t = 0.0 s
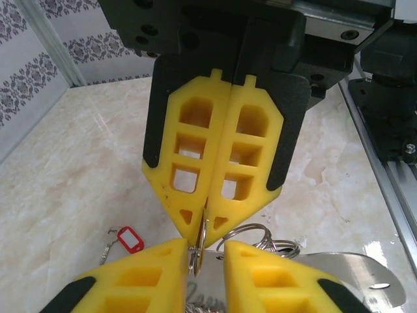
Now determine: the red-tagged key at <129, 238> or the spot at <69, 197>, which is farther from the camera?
spot at <69, 197>
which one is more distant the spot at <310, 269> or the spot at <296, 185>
spot at <296, 185>
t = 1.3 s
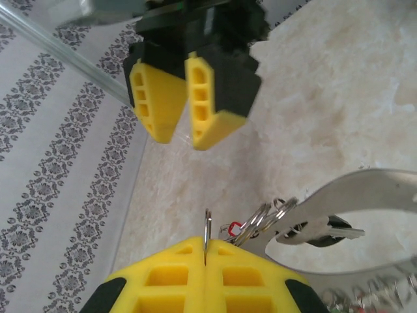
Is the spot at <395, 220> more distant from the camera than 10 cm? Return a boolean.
true
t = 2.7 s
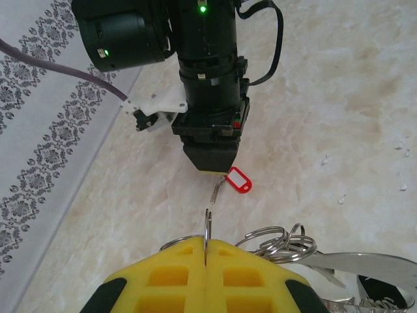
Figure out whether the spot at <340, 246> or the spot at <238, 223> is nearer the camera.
spot at <340, 246>
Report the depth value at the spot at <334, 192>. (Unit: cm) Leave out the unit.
27.6
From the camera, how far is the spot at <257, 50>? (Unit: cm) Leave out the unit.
47.9
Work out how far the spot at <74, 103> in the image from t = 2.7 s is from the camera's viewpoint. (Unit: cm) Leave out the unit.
59.6
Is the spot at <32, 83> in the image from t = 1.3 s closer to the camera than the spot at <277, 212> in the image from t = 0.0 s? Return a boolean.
false
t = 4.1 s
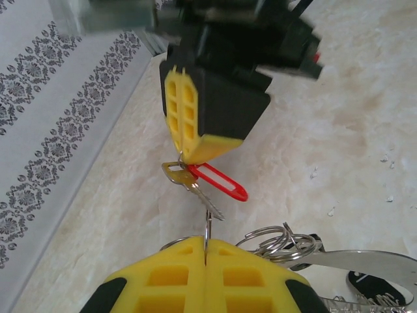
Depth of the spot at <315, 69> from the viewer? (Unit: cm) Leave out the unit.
14.7
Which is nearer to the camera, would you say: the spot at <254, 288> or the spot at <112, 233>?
spot at <254, 288>
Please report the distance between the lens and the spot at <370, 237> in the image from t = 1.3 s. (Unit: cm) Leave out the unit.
25.8
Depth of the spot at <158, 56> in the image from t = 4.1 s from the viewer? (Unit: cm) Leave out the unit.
77.4
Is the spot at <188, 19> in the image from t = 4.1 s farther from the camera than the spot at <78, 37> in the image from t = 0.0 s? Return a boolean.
false
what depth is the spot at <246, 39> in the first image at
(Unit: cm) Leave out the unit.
8.4
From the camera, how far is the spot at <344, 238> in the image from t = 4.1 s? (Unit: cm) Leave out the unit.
25.0
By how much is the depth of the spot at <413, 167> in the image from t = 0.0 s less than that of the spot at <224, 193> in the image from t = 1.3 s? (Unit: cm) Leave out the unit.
11.4
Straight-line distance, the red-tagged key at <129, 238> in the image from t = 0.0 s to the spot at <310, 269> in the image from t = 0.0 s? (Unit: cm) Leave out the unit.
32.0
